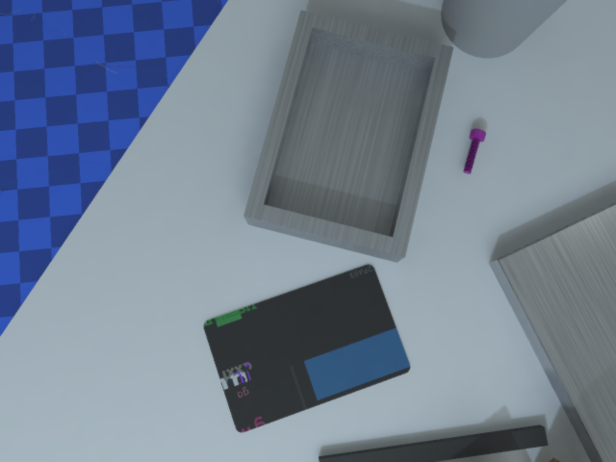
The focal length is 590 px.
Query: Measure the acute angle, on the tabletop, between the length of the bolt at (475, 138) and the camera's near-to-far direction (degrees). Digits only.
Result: 13
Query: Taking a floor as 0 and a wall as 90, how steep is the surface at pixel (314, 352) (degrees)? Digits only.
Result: 0
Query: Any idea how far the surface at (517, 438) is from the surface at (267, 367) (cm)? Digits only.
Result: 11.8
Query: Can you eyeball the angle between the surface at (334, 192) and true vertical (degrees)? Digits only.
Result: 90
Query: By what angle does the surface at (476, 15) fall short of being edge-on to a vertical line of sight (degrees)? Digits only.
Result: 5
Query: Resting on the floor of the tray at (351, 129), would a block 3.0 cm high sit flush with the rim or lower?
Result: No
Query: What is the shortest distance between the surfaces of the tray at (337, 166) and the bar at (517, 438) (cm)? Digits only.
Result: 8.3
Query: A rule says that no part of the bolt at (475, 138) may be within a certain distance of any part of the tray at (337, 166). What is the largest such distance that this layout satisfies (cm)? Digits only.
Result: 2.0
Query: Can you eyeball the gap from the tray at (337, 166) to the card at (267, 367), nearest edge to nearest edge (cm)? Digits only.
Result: 0.4
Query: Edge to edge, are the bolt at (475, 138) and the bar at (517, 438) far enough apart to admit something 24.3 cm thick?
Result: No
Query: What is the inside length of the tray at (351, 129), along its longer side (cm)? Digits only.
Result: 8.8
